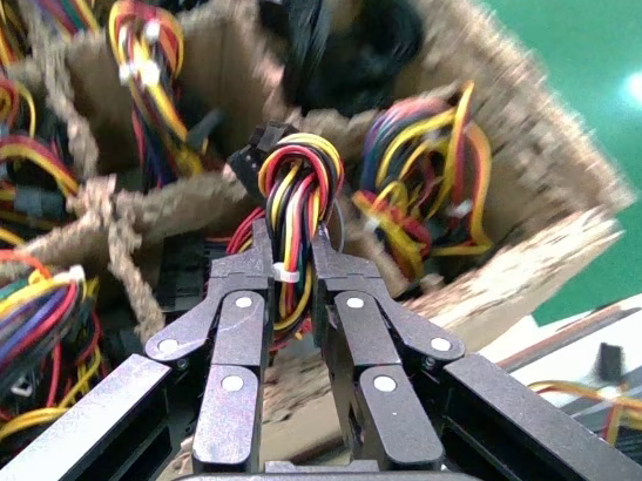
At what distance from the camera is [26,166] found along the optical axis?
21.1 centimetres

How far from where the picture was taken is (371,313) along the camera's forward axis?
111mm

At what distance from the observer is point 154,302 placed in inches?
7.76

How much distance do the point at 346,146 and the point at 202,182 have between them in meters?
0.064

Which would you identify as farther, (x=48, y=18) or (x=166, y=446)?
(x=48, y=18)

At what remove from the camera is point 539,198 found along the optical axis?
24.3 centimetres

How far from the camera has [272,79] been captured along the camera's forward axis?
236 mm

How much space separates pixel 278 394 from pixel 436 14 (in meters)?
0.196

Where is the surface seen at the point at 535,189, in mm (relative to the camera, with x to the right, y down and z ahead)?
(95, -23, 243)

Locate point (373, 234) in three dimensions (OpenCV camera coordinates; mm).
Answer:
(20, -3, 208)

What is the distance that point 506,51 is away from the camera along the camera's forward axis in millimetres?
242

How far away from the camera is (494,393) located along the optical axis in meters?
0.090

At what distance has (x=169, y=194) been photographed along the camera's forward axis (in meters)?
0.207

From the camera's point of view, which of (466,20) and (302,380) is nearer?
(302,380)

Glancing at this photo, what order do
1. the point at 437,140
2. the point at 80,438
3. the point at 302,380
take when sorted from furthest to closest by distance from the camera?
the point at 437,140, the point at 302,380, the point at 80,438

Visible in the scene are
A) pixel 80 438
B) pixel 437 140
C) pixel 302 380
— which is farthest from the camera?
pixel 437 140

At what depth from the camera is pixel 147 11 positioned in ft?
0.642

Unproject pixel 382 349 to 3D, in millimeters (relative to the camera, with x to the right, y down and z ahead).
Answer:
(11, 20, 99)

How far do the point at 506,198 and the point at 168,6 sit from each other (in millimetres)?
191

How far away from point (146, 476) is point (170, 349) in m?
0.023

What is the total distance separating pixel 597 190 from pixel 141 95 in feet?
0.619

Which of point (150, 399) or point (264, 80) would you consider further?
point (264, 80)

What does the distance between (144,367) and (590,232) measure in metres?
0.188
